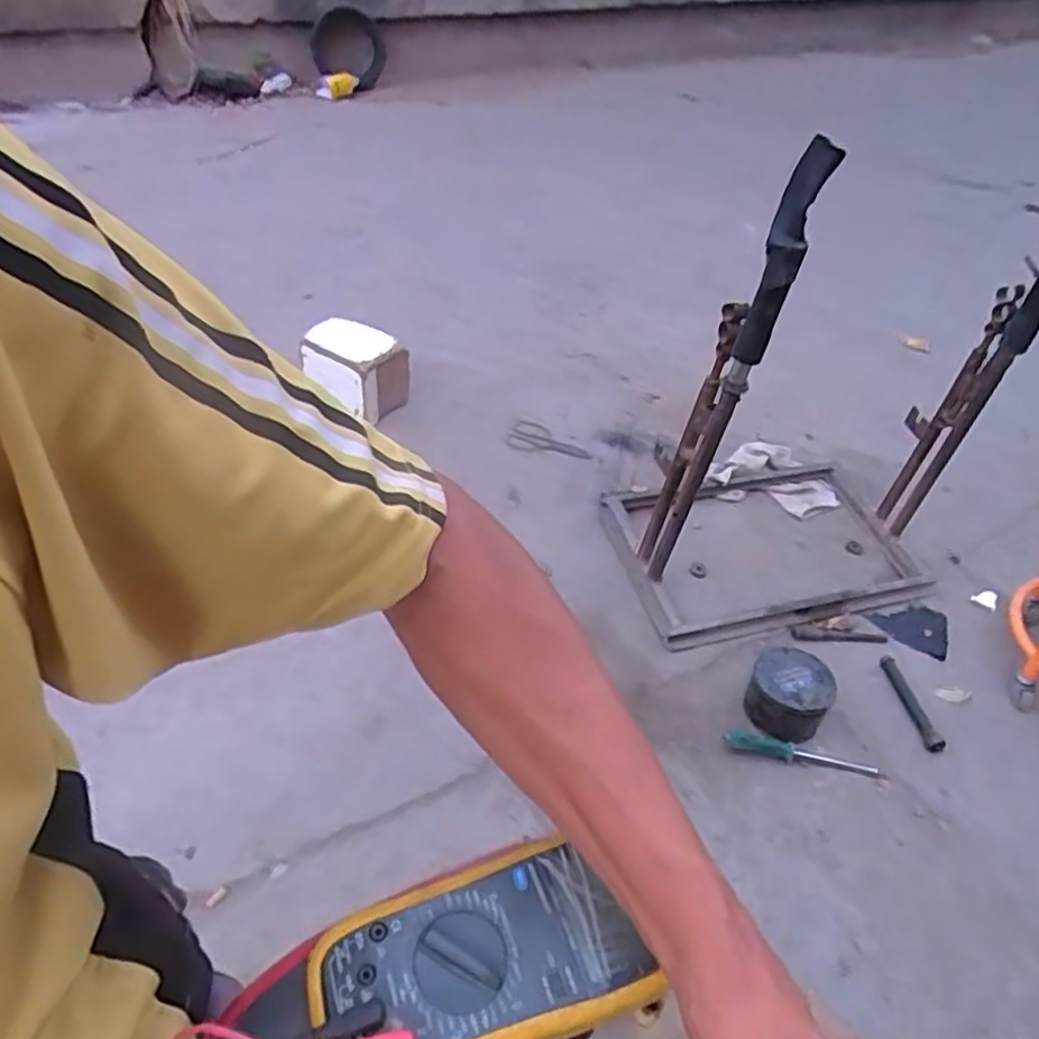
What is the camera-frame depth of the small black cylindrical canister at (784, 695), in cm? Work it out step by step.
Opposite edges: (809, 652), (769, 735)
Actual span across the view ≈ 14.9 cm
Span in pixels = √((809 − 769)² + (735 − 652)²) = 92 px
Focal length ≈ 750 px
Depth = focal length × actual span / span in pixels = 750 × 14.9 / 92 = 121.5 cm
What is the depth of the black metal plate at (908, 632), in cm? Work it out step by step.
Opposite edges: (868, 614), (947, 650)
Actual span across the view ≈ 16.2 cm
Span in pixels = √((947 − 868)² + (650 − 614)²) = 87 px
Depth = focal length × actual span / span in pixels = 750 × 16.2 / 87 = 139.7 cm
